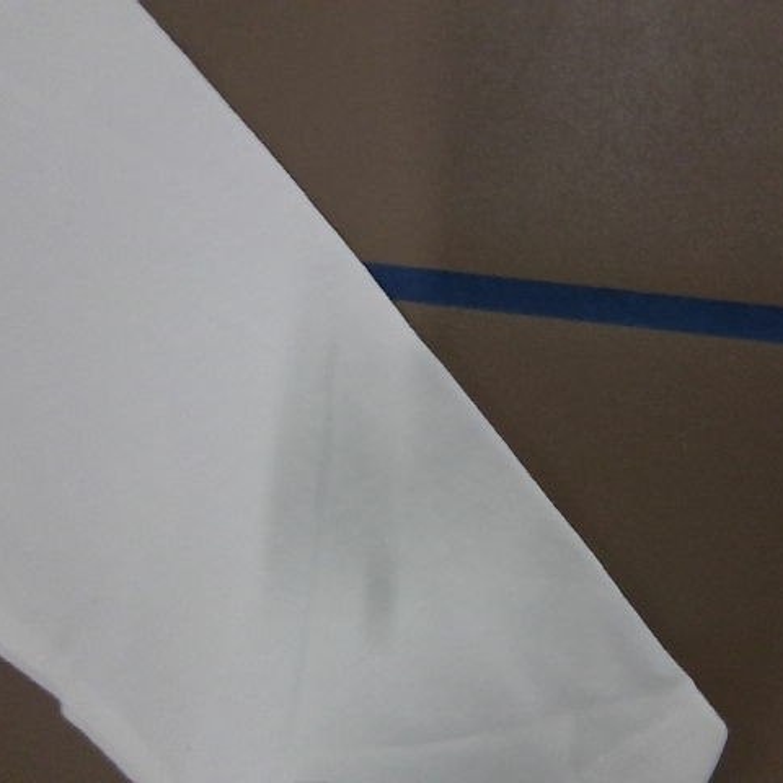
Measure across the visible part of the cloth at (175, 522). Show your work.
Real span ≈ 14.8 cm
Endpoints: (9, 656), (413, 334)
Apparent span = √((413 − 9)² + (656 − 334)²) = 517 px
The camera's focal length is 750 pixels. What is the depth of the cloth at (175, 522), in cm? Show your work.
Depth = focal length × real span / apparent span = 750 × 14.8 / 517 = 21.5 cm
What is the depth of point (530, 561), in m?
0.205
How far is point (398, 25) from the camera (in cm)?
22.1
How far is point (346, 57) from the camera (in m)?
0.221
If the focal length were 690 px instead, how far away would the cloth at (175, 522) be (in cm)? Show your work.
Depth = focal length × real span / apparent span = 690 × 14.8 / 517 = 19.8 cm
